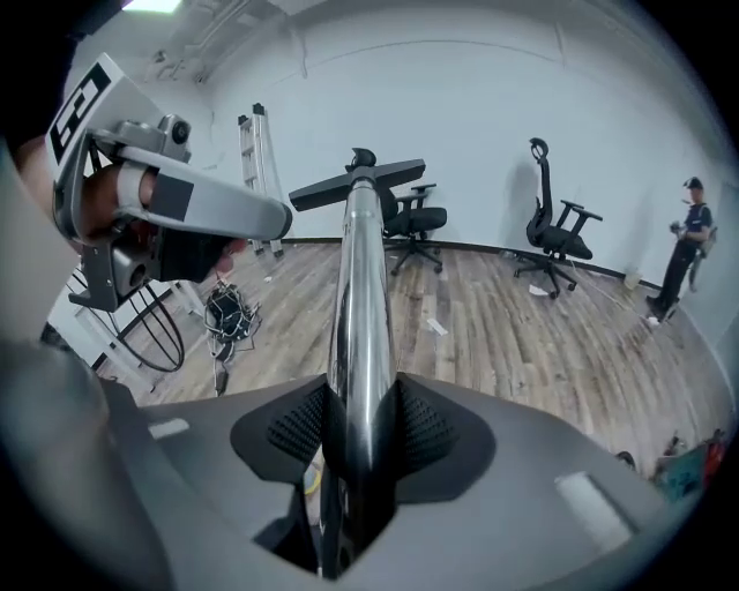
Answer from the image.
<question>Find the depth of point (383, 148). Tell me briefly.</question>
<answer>The depth is 4.8 ft.</answer>
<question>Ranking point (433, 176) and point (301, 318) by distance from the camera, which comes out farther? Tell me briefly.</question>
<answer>Point (433, 176).</answer>
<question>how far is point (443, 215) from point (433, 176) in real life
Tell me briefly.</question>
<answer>It's about 1.6 ft.</answer>
